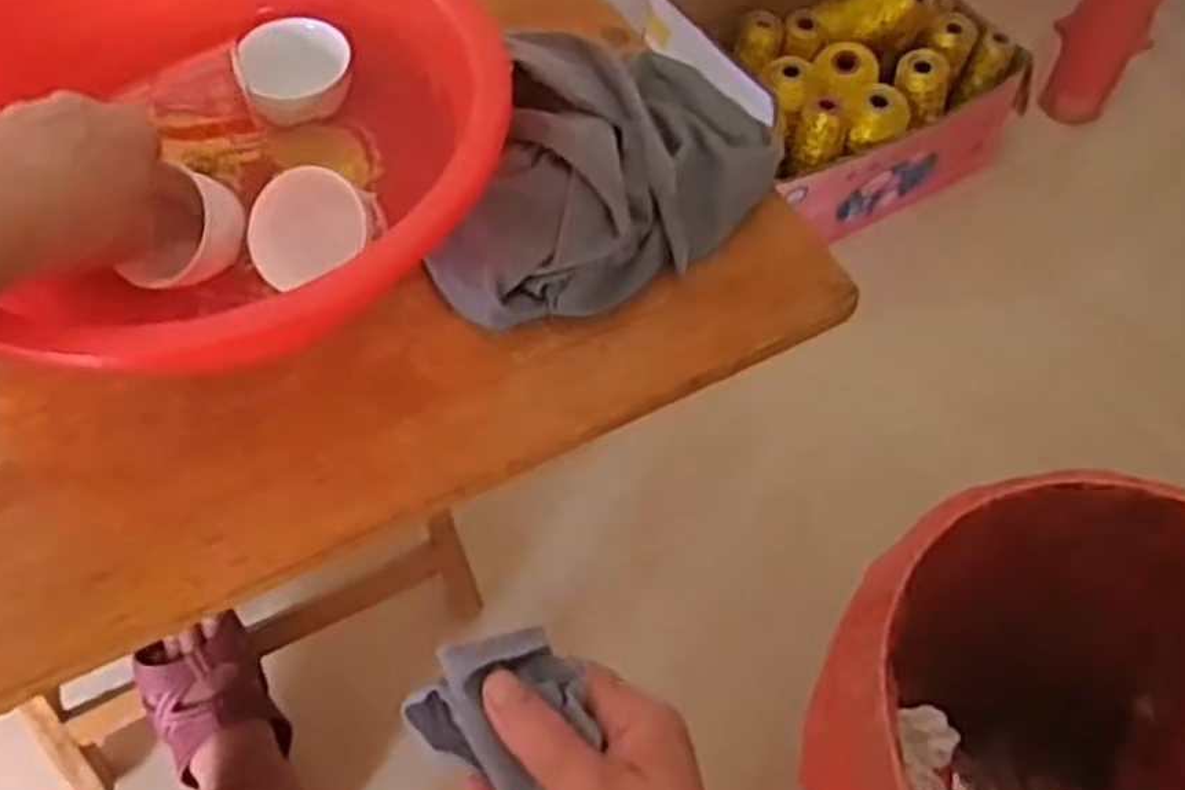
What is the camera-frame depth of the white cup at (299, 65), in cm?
50.5
